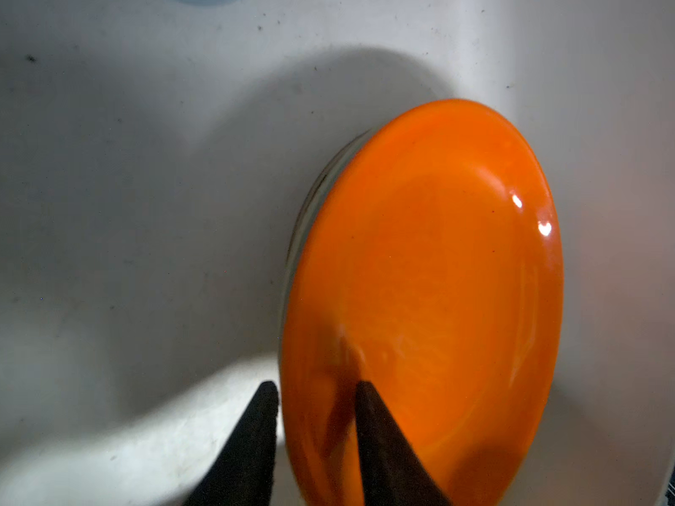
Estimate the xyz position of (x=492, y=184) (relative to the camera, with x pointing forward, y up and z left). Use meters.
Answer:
(0.131, 0.029, -0.069)

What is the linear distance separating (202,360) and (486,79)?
0.598ft

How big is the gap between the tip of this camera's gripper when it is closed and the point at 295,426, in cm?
2.5

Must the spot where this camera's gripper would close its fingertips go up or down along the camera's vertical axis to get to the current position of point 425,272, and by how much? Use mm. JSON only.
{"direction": "up", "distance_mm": 39}

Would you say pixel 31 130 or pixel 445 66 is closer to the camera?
pixel 31 130

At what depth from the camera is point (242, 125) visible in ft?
0.314

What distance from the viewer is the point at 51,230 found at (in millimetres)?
75

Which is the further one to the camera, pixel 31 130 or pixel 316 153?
pixel 316 153

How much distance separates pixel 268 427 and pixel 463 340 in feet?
0.305

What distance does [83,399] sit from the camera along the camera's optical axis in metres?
0.086

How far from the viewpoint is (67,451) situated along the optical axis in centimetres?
8.6

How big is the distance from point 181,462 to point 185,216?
8.4cm

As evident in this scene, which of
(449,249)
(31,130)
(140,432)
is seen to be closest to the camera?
(31,130)

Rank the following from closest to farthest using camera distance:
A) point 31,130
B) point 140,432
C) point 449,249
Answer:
point 31,130 < point 140,432 < point 449,249

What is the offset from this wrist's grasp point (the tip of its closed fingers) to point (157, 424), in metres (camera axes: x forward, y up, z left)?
(0.001, -0.010, 0.055)

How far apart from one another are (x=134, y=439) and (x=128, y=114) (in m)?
0.099

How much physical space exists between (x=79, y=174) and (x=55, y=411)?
6.7 centimetres

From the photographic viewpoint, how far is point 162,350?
95 mm

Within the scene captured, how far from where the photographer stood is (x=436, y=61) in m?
0.136

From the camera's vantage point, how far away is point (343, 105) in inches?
4.54

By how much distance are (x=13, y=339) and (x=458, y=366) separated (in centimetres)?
15.8

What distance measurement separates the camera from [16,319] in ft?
0.244

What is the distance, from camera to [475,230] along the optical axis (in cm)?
13.1

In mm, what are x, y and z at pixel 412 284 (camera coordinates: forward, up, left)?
(114, -11, -29)

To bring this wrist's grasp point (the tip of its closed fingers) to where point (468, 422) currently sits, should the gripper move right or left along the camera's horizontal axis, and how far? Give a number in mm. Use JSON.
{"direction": "right", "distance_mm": 66}

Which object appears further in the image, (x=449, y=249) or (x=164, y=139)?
(x=449, y=249)

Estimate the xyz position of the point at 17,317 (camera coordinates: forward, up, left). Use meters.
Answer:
(0.074, -0.017, 0.090)
